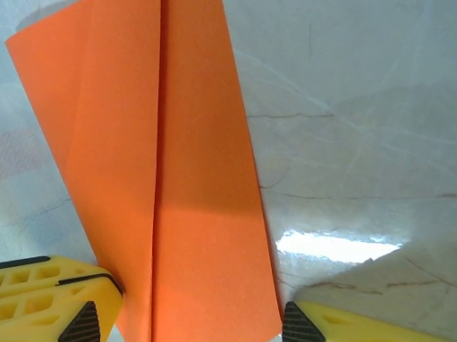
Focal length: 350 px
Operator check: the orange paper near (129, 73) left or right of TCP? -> Left.
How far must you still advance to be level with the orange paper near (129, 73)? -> 1.3 inches.
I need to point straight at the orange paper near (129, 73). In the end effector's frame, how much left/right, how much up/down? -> Left: 0.7 inches and up: 2.3 inches.
